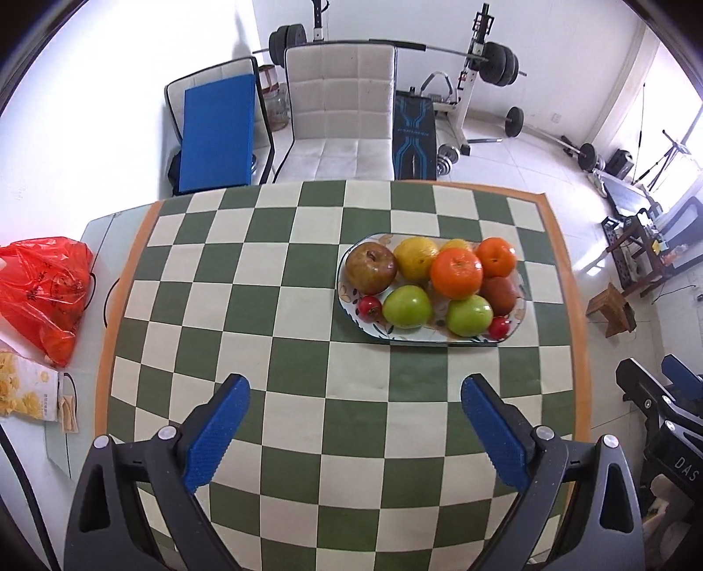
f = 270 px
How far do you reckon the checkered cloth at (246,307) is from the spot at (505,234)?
443 millimetres.
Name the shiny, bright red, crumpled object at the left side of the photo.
A red plastic bag
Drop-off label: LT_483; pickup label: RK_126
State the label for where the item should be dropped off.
The drop-off label is LT_483.
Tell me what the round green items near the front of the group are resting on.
A patterned plate
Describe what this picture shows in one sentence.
Two robot gripper arms reach over a table with a green-and-white checkered cloth and a plate of fruit, with chairs and weightlifting equipment behind it.
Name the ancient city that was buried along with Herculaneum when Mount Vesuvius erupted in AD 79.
Pompeii
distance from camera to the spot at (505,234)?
414 millimetres.
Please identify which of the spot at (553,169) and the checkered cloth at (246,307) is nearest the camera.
The checkered cloth at (246,307).
